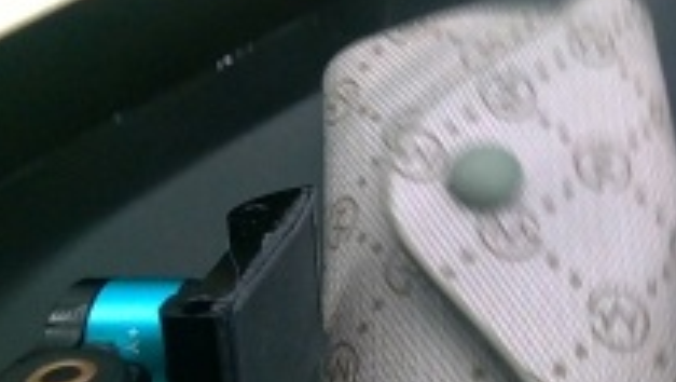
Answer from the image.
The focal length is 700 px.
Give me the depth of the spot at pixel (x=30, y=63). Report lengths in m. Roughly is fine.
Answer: 0.14
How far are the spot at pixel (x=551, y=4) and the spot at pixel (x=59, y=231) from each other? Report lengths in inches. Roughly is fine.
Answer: 4
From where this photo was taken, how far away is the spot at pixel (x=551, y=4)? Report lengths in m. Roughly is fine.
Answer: 0.15
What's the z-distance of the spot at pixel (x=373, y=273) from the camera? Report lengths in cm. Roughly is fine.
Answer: 9
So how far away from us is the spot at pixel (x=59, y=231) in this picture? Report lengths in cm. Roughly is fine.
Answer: 15
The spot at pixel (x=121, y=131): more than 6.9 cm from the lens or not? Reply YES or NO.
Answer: YES.
